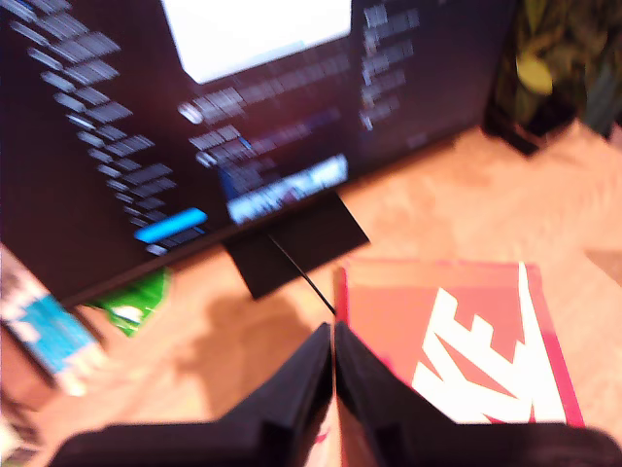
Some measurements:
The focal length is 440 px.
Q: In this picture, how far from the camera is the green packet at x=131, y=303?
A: 55.4 centimetres.
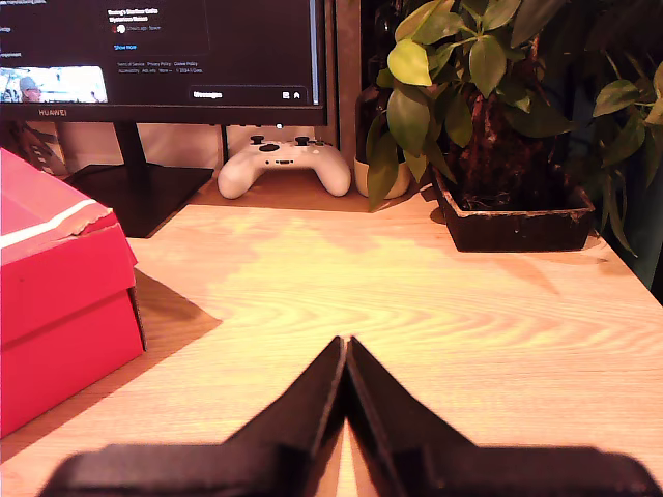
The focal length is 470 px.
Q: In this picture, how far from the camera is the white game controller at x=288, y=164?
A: 57.4 centimetres.
